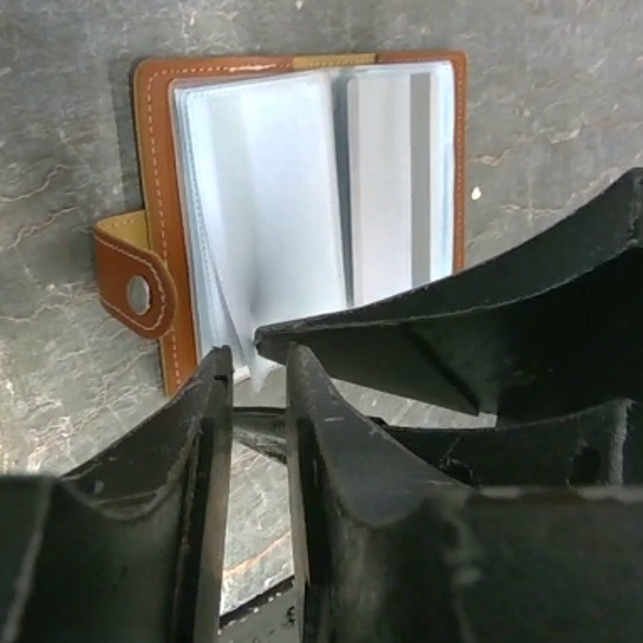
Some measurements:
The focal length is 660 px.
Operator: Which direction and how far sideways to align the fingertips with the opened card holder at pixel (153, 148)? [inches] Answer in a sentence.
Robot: In the left-right direction, the opened card holder at pixel (153, 148) is displaced from the claw by 1.2 inches to the left.
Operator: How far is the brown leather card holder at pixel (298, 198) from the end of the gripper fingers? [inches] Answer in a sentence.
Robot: The distance from the fingertips to the brown leather card holder at pixel (298, 198) is 3.4 inches.
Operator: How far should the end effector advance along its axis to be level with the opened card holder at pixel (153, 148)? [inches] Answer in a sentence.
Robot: The approach-axis offset between the TCP and the opened card holder at pixel (153, 148) is 2.6 inches.
